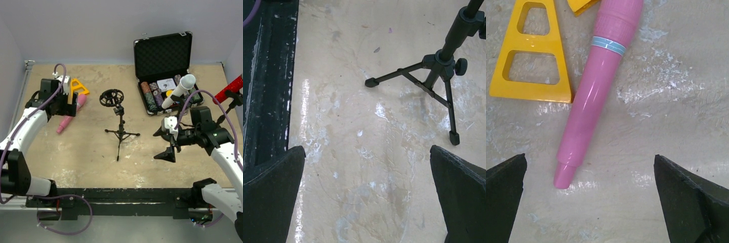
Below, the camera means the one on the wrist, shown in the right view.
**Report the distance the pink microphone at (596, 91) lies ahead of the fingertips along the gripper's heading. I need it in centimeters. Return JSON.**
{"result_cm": 9.7}

